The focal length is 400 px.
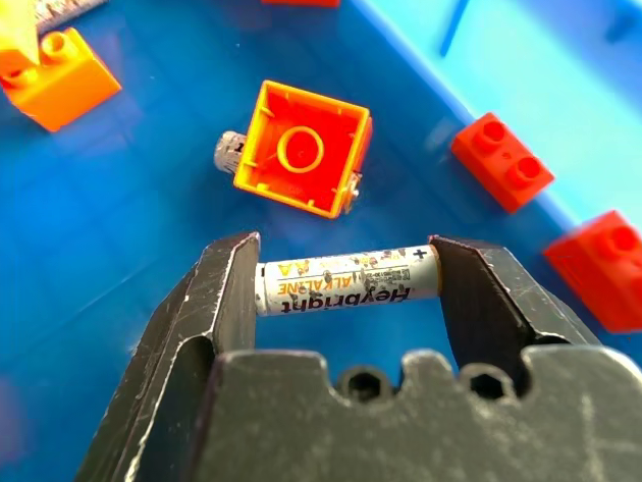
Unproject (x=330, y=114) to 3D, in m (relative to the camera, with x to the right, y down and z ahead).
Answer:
(0.003, -0.043, 0.137)

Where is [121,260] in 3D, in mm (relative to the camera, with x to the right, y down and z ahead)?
(-79, 8, 158)

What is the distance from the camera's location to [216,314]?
0.07 m

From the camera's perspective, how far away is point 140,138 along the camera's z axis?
0.566ft

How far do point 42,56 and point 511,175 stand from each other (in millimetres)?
186

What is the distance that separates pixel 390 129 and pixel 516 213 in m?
0.06

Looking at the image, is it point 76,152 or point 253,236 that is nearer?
point 253,236

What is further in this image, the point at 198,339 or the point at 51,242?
the point at 51,242

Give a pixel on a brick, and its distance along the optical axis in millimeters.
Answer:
(301,149), 141 millimeters

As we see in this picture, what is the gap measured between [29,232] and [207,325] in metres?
0.14

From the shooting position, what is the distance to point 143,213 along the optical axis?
0.16 meters

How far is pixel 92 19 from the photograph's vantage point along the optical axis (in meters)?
0.19

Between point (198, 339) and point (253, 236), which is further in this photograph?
point (253, 236)

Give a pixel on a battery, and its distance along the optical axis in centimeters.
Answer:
[346, 280], 10.2 centimeters

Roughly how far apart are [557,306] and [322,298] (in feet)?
0.17

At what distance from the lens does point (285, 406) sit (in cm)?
5.4

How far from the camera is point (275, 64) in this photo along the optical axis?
0.580 ft

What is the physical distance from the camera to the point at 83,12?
189 millimetres

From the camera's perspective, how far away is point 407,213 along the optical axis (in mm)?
153
